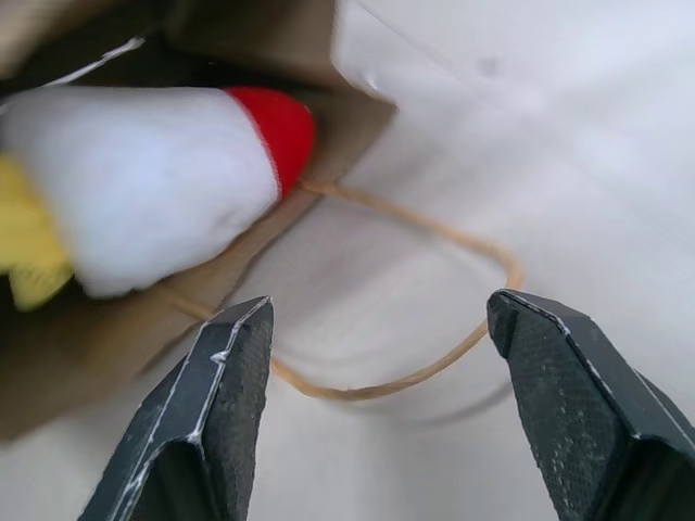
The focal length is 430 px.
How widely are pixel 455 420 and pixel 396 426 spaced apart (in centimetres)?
1.6

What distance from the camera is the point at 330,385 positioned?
0.435 feet

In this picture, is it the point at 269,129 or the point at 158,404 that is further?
the point at 269,129

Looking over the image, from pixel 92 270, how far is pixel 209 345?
0.08 metres

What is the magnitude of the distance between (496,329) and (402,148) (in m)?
0.11

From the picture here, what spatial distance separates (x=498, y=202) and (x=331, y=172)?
0.07 meters

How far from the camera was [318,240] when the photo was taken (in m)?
0.17

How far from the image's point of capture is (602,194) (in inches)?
6.05

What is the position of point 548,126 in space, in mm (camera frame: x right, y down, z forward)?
(87, -57, 178)

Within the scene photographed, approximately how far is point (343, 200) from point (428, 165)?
0.126 ft

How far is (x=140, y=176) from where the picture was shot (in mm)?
126

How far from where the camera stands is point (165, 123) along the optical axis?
0.13m

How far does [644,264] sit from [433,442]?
0.09 meters

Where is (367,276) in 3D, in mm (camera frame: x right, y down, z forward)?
(9, 5, 155)

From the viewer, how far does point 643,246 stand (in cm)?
13.9

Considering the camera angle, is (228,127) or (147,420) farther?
(228,127)

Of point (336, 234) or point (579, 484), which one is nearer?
point (579, 484)

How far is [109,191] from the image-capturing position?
12.3 cm

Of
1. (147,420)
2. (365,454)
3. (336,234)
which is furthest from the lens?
(336,234)

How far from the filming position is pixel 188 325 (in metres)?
0.15

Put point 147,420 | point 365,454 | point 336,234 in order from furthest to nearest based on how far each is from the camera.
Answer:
point 336,234, point 365,454, point 147,420

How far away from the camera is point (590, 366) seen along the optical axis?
0.215ft

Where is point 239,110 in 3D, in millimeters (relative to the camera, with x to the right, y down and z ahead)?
(-35, -52, 146)
